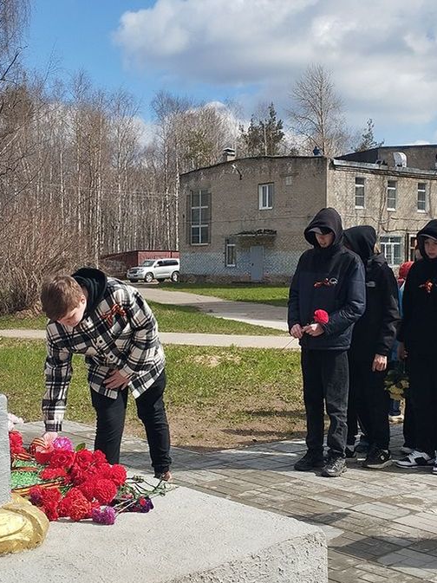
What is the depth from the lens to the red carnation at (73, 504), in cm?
362.7
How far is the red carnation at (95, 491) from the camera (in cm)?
371.9
